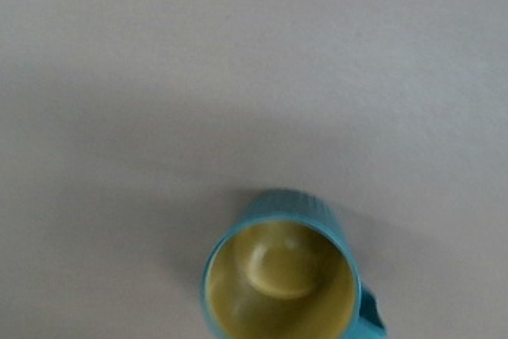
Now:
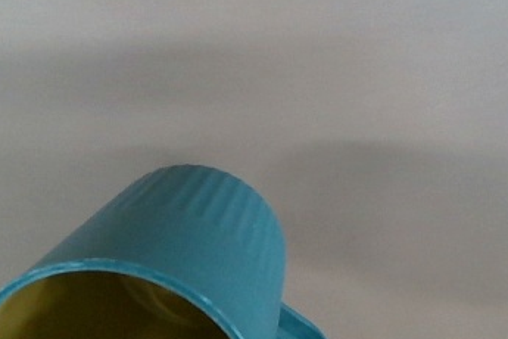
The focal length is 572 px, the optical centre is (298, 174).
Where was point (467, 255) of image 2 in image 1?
out of view
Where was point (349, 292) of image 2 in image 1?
out of view
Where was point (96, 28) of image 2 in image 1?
out of view
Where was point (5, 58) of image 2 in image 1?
out of view
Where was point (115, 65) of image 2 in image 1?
out of view
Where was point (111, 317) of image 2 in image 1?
out of view
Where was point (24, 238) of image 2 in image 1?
out of view
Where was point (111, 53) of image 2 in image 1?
out of view
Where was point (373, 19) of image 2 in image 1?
out of view
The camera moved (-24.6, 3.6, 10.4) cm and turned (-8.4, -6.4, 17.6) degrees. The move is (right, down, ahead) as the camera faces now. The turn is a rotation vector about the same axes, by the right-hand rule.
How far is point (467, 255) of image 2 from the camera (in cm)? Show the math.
In image 1: out of view, so can't triangulate
Estimated depth ≈ 31.1 cm
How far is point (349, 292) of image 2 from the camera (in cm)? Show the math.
In image 1: out of view, so can't triangulate
Estimated depth ≈ 32.1 cm
